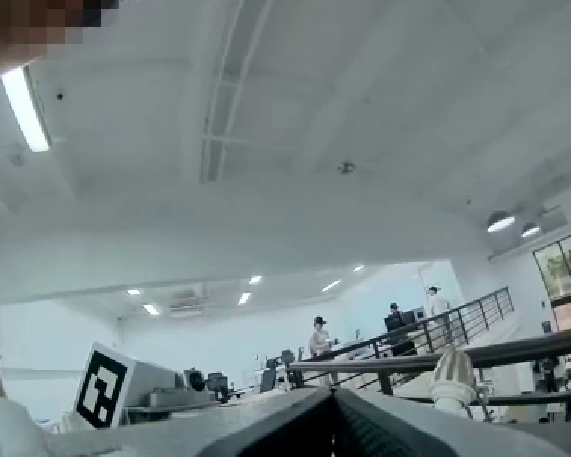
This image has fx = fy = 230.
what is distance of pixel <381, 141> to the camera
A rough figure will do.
Pixel <381, 141> appears at a camera distance of 122in.

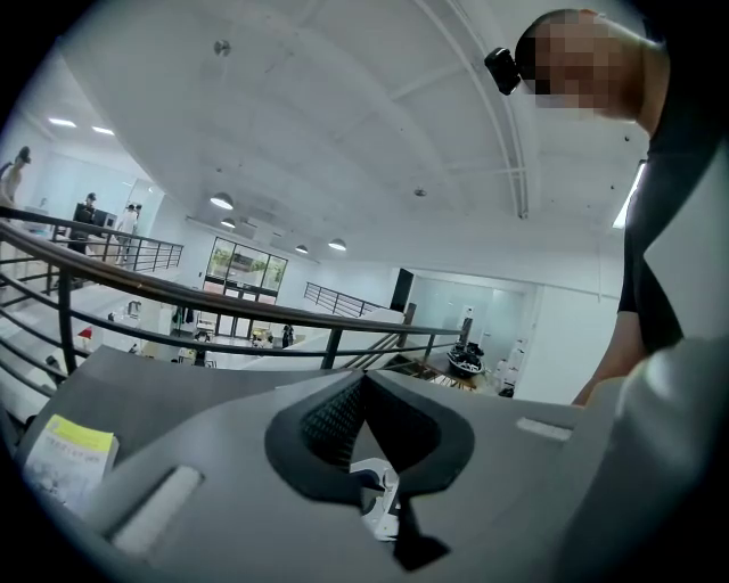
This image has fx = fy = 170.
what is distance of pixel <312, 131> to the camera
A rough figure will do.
Pixel <312, 131> appears at a camera distance of 92in.

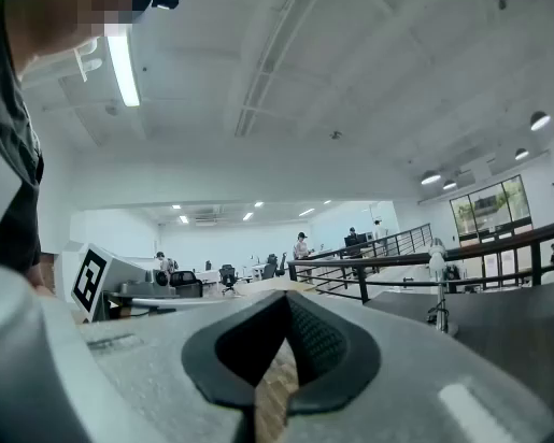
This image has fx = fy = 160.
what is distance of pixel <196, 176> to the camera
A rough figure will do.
Pixel <196, 176> appears at a camera distance of 97in.

